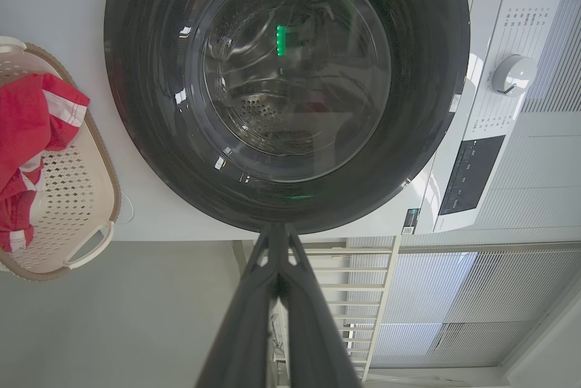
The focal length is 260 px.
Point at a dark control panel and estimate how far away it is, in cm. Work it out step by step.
Location: (471, 172)
Edges: (457, 212), (483, 138)
Span in the image = √((483 - 457)² + (212 - 138)²) = 78 px
True span ≈ 15.4 cm
Depth = focal length × true span / span in the image = 260 × 15.4 / 78 = 51.3 cm
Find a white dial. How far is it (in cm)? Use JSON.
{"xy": [511, 74], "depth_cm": 36.4}
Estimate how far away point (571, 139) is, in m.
0.579
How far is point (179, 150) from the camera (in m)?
0.419
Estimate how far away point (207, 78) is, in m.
0.412
